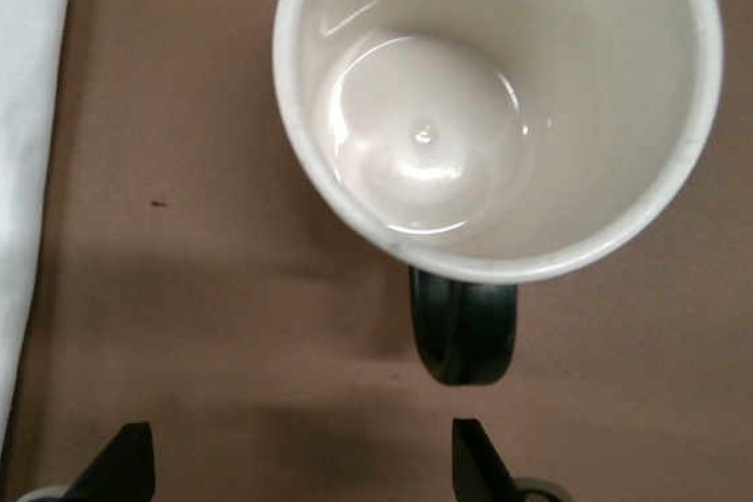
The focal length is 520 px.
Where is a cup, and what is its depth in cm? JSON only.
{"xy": [498, 87], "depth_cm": 18.4}
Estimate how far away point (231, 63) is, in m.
0.195
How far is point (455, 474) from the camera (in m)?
0.143
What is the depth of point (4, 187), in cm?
19.0
